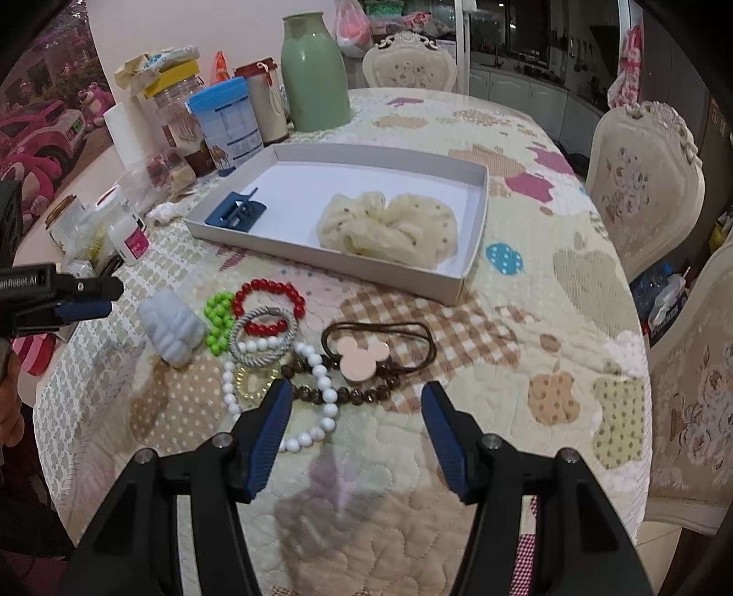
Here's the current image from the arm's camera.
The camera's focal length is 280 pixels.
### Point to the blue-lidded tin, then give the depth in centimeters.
(227, 124), 34.6 cm

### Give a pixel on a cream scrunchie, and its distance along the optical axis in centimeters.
(390, 229), 21.6 cm

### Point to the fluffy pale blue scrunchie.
(172, 328)

